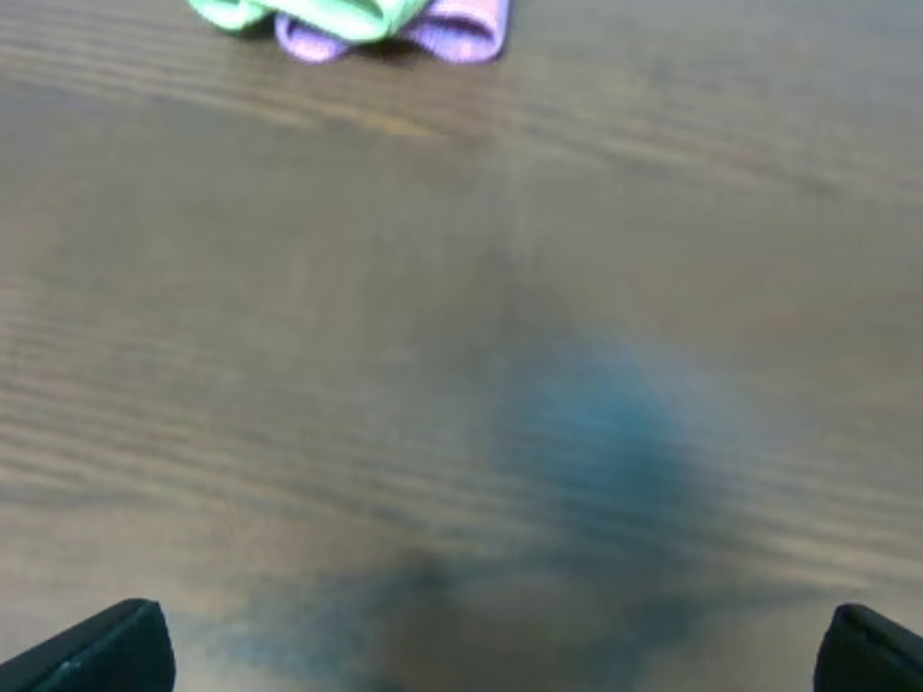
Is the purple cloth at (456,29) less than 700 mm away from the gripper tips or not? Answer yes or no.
Yes.
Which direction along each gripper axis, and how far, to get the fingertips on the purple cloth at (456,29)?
Left by 16 mm, up by 79 mm, forward by 306 mm.
